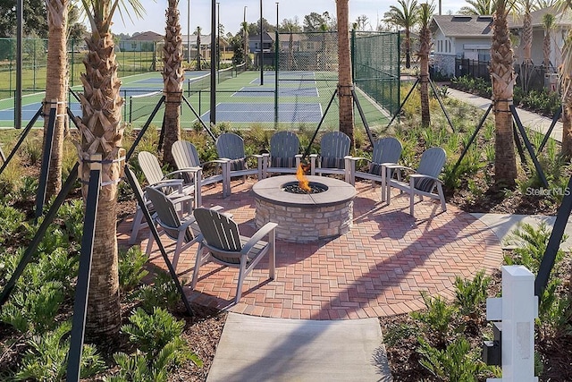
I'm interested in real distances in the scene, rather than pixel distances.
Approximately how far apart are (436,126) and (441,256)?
32.3ft

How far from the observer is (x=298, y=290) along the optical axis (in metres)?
6.63

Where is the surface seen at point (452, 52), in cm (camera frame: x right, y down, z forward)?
(1414, -1175, 4862)

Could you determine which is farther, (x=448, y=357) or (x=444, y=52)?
(x=444, y=52)

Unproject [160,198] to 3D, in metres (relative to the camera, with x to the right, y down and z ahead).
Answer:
(-1.53, 0.09, 6.99)

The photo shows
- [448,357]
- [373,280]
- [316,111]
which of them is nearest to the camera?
[448,357]

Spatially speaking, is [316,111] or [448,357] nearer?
[448,357]

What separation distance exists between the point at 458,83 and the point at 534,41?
7707 mm

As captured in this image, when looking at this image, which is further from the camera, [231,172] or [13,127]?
[13,127]

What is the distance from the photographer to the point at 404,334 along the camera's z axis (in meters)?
5.18

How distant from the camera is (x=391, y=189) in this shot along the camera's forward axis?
436 inches

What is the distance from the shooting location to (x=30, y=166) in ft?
40.0

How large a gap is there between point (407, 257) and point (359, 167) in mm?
5031

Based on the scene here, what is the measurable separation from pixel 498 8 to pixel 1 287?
9608 millimetres

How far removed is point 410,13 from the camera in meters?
38.4

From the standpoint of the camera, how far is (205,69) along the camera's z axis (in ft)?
200

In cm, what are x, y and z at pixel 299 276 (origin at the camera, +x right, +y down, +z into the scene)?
(17, 106, 705)

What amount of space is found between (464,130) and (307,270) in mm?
10564

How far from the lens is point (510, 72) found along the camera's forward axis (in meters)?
10.8

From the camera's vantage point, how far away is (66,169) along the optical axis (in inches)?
423

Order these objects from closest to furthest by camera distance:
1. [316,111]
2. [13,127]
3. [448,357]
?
[448,357]
[13,127]
[316,111]

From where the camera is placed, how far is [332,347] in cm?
518

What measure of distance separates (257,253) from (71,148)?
6873 millimetres
